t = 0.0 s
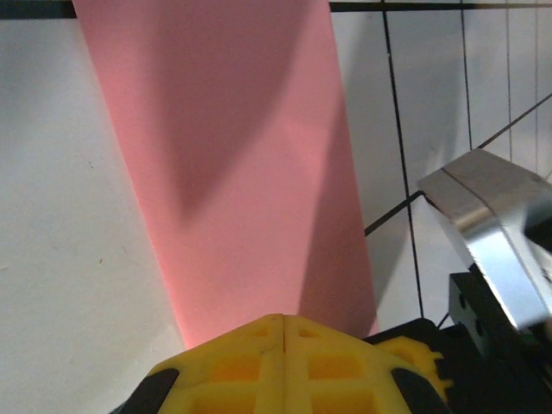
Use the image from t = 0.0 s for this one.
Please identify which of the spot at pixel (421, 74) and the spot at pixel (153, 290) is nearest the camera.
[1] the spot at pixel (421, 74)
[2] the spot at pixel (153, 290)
2
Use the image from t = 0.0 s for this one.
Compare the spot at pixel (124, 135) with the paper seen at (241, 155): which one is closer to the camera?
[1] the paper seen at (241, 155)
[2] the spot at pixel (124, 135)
2
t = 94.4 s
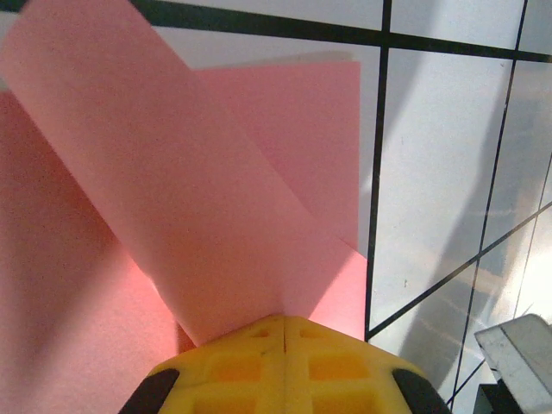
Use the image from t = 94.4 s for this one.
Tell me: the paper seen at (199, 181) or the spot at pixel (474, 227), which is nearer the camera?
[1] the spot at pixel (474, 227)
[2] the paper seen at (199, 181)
2
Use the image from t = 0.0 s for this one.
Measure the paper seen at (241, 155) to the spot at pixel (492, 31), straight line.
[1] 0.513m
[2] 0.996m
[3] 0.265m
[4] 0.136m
3
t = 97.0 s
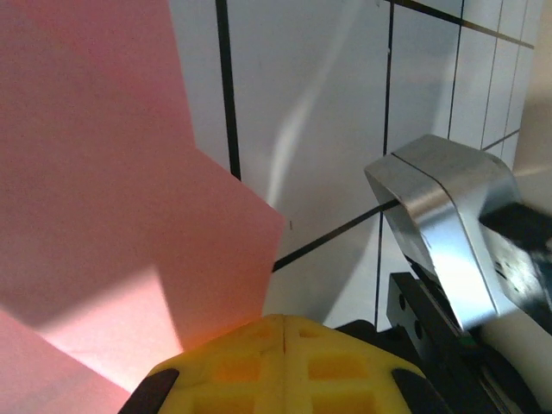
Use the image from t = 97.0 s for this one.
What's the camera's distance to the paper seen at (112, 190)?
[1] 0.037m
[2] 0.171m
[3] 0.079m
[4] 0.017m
3
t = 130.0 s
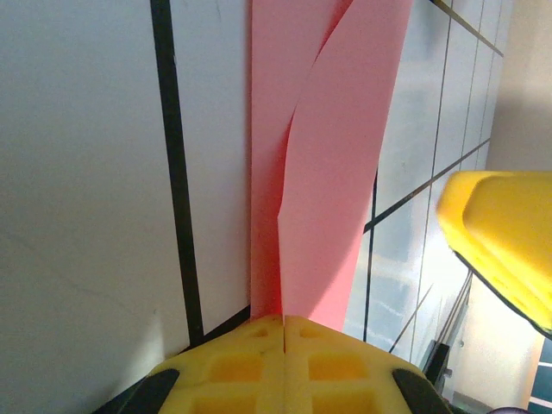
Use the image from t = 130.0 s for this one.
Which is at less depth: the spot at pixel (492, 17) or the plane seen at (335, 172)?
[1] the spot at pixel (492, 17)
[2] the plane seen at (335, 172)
2
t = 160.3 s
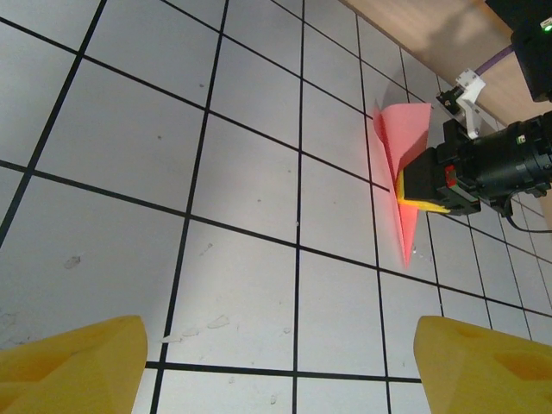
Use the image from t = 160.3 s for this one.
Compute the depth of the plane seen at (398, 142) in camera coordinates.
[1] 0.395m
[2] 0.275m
1
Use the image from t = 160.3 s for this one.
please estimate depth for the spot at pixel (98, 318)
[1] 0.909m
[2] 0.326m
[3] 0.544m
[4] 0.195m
4
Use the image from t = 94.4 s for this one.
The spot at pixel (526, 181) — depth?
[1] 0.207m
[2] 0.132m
1
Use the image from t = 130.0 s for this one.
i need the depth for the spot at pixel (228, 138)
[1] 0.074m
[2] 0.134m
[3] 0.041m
1
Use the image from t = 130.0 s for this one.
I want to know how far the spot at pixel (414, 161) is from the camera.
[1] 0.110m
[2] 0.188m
2
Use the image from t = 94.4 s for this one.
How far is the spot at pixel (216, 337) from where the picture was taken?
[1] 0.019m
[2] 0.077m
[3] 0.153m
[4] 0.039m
2
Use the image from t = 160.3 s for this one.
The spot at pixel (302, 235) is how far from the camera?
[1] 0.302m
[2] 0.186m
1
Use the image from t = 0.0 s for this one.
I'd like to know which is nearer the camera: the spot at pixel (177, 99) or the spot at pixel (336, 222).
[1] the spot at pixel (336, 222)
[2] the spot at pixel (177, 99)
2
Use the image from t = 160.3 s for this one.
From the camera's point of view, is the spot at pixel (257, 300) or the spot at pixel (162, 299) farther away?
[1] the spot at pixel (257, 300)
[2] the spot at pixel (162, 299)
1
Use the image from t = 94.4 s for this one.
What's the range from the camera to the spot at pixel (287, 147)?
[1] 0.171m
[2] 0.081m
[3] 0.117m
2
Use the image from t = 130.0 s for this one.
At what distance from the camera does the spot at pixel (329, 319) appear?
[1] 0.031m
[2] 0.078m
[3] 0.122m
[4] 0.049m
3
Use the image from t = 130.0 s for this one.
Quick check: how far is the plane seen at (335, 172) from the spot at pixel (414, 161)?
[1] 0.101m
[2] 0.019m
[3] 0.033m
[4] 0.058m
1
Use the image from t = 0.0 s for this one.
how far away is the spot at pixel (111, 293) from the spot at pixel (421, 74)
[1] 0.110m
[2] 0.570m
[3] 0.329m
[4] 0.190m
4
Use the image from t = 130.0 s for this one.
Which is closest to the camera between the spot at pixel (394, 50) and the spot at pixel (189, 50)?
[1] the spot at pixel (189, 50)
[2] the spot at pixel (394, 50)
1
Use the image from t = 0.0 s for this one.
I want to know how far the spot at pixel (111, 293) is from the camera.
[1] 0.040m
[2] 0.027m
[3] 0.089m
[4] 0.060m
3
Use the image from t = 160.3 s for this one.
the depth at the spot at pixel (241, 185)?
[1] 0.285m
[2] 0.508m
1
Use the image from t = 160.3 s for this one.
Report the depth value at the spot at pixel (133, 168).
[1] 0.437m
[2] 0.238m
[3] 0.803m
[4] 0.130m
2
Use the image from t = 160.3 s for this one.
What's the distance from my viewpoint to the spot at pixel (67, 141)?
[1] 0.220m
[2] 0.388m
1
